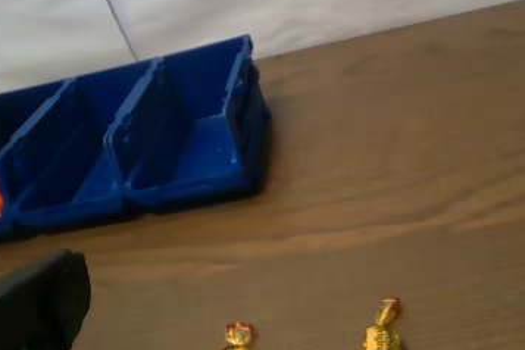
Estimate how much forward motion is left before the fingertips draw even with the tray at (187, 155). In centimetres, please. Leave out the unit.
31.1
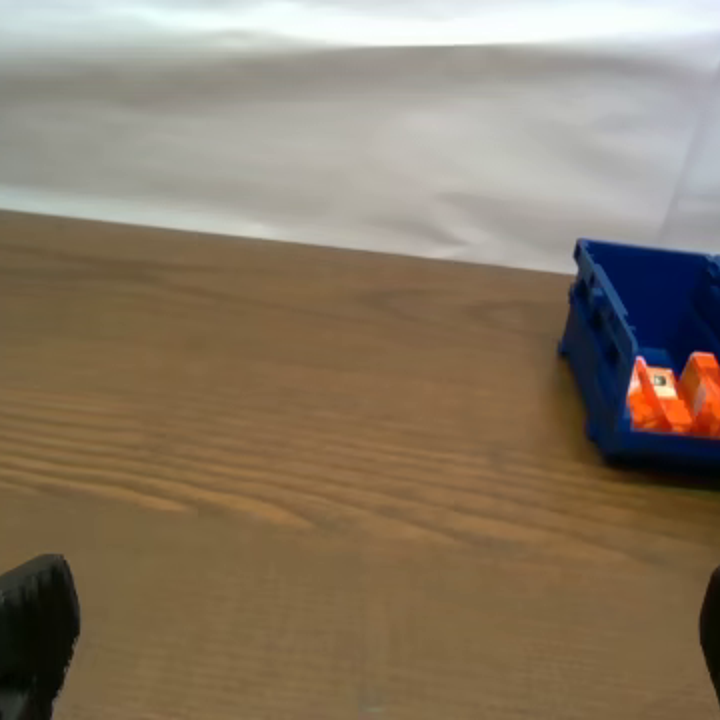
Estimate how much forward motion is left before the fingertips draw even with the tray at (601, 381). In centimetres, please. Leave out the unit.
27.6
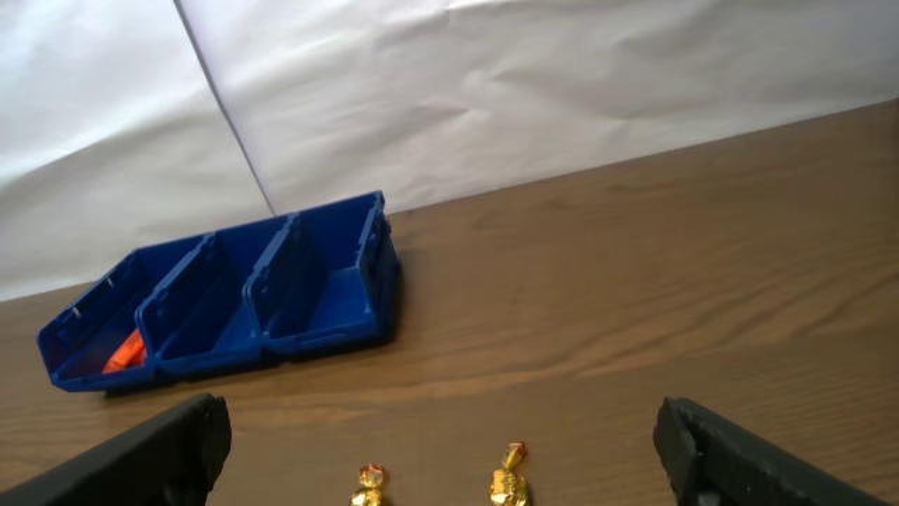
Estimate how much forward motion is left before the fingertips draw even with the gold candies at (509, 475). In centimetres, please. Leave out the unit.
9.2
